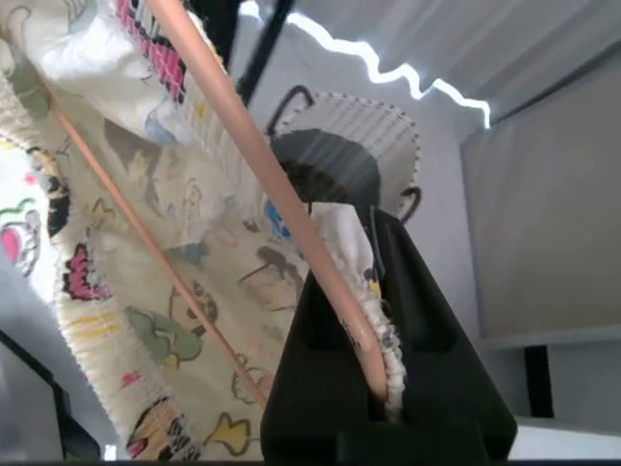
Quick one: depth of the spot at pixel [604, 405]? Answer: 3.7 feet
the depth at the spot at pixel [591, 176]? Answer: 4.0 feet
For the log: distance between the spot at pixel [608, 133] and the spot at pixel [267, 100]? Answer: 3.5 feet
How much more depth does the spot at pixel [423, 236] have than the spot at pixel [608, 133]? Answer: 0.9 feet
